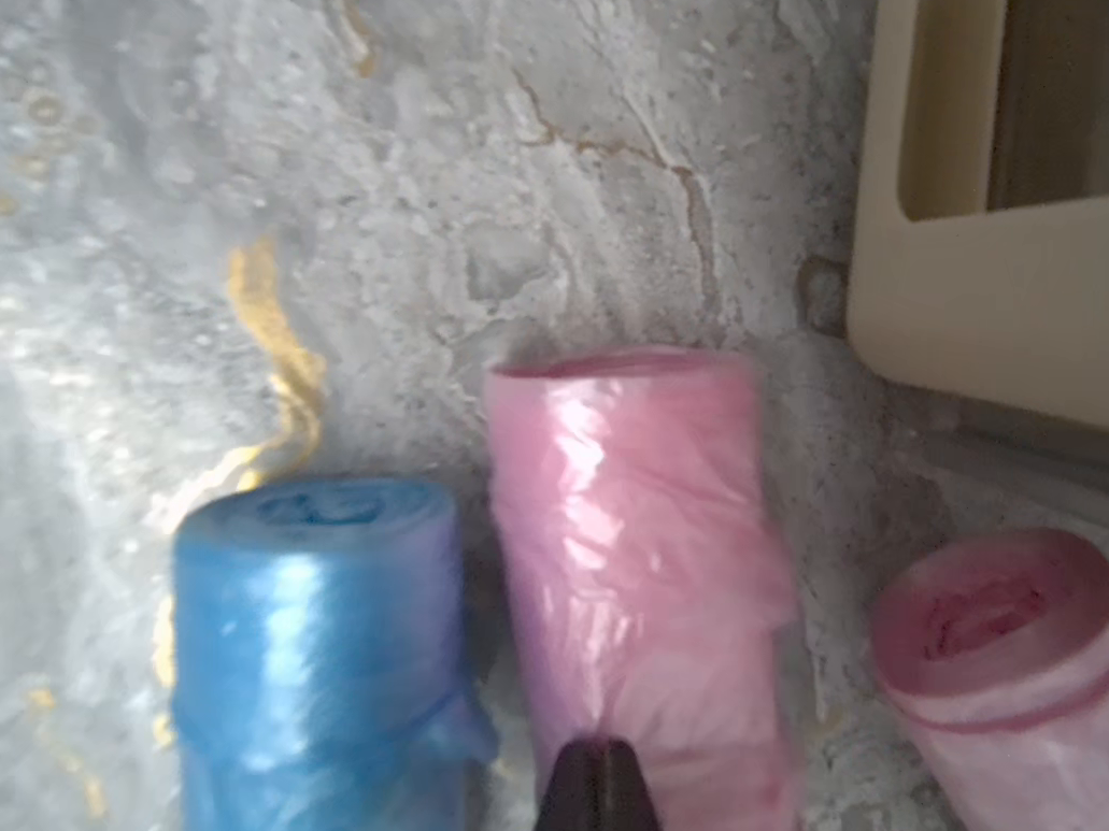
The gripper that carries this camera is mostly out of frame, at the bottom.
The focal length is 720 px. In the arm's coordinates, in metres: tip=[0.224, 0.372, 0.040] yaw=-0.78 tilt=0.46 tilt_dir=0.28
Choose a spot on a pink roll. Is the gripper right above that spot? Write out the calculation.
Pink roll: at (652, 596)
Where the gripper would land: (566, 678)
Gap right in the picture ≈ 0.006 m
Gap up in the picture ≈ 0.024 m
Picture right, in the arm's axes = (cos(yaw), sin(yaw)) = (cos(-0.78), sin(-0.78)) = (0.711, -0.703)
Picture up, in the arm's axes = (-sin(yaw), cos(yaw)) = (0.703, 0.711)
Move = gap right × picture right + gap up × picture up = 0.006 × (0.711, -0.703) + 0.024 × (0.703, 0.711) = (0.021, 0.013) m
Goal = tip + move = (0.224, 0.372) + (0.021, 0.013) = (0.245, 0.385) m
Distance to move = √(0.021² + 0.013²) = 0.025 m
Lined up (within 0.02 m)? 0.025 ≥ 0.02, so no
